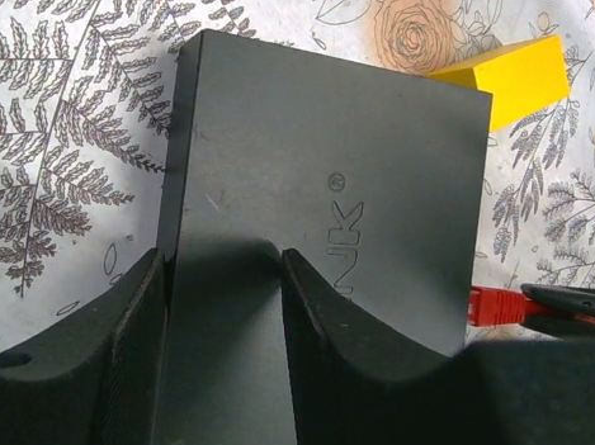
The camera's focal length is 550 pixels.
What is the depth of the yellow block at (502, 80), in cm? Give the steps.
True size ≈ 2.7 cm
Endpoints: (492, 51), (516, 119)
Size in the image = √((516 − 492)² + (119 − 51)²) = 72 px
Depth = focal length × true size ÷ size in the image = 550 × 2.7 ÷ 72 = 20.6 cm
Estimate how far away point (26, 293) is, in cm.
14.9
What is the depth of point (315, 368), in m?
0.086
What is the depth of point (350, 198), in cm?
15.8
